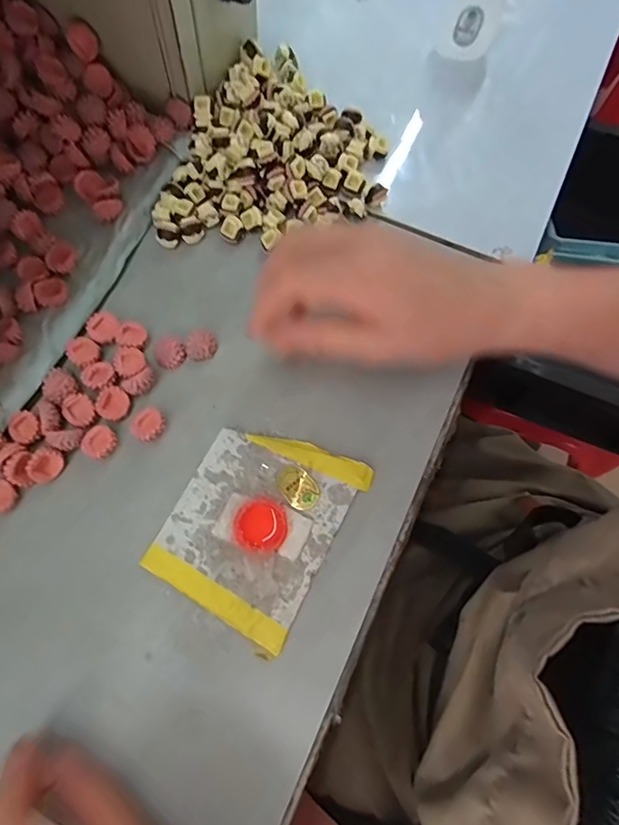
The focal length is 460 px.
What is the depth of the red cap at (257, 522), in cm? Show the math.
Endpoints: (232, 525), (288, 525)
Actual size ≈ 3.2 cm
Size in pixels = 288 - 232 = 56 px
Depth = focal length × actual size / size in pixels = 460 × 3.2 / 56 = 26.3 cm
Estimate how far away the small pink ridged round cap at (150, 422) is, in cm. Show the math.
Endpoints: (130, 424), (166, 424)
Actual size ≈ 2.2 cm
Size in pixels = 166 - 130 = 36 px
Depth = focal length × actual size / size in pixels = 460 × 2.2 / 36 = 28.1 cm
